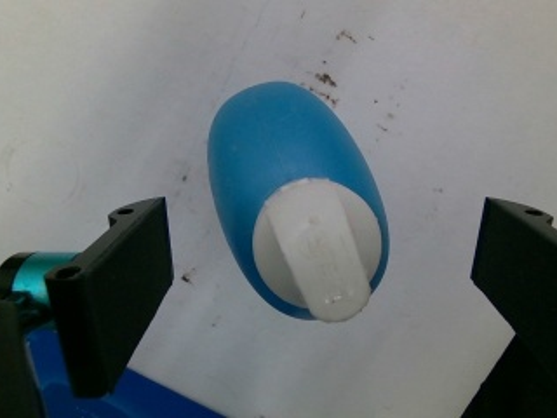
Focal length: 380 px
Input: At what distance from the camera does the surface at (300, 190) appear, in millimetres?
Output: ~94mm.
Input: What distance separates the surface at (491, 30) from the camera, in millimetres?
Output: ~268mm.
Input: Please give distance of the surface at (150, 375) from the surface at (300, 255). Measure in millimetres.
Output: ~266mm.
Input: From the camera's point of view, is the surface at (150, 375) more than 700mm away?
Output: No.
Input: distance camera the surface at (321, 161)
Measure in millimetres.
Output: ~108mm.
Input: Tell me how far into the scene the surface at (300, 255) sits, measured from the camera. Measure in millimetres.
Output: ~86mm.
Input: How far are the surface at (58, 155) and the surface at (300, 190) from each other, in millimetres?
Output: ~245mm.
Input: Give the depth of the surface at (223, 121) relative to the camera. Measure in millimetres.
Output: ~124mm.
